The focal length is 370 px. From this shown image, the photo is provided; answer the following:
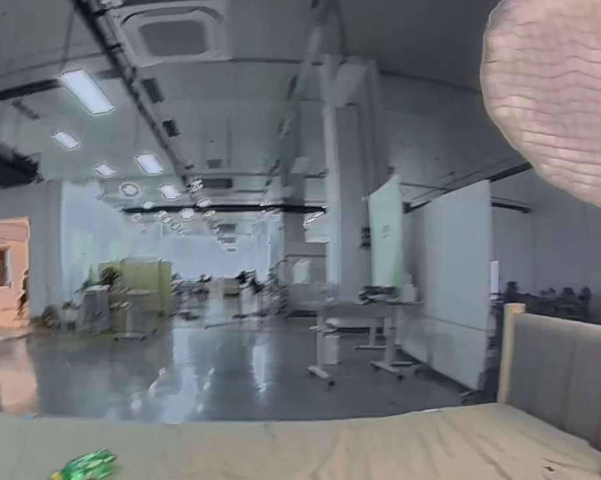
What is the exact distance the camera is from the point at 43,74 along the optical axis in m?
5.54

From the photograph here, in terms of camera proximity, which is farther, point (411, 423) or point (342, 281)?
point (342, 281)

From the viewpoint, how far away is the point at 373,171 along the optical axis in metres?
6.80

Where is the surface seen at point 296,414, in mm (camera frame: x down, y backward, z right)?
(1215, -2443, 4)

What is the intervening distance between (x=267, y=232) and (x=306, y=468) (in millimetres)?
7030

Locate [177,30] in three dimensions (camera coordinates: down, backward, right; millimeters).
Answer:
(-2033, -3115, -1024)

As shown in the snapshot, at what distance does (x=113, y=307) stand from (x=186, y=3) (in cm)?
501.1

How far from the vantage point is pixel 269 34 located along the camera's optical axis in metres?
6.08

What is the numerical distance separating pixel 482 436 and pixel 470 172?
8648mm

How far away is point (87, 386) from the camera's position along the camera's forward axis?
9.119 ft

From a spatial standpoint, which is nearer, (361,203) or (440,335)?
(440,335)

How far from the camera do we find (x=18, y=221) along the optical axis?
6035 millimetres

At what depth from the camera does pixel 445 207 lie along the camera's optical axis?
3.66 m

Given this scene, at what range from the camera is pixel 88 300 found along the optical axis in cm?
582.7

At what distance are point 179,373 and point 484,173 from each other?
27.189 ft

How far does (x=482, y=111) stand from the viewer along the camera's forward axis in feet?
26.89

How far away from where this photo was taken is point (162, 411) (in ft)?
7.73

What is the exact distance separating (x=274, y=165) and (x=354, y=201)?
249.8 centimetres

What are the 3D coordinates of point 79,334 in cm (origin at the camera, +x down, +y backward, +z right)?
(145.5, -528.0, -362.0)

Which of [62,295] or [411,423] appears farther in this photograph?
[62,295]

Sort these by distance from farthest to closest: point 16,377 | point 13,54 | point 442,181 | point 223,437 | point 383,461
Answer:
1. point 442,181
2. point 13,54
3. point 16,377
4. point 223,437
5. point 383,461

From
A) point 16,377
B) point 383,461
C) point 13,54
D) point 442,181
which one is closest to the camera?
point 383,461

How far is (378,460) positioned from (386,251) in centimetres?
388.0
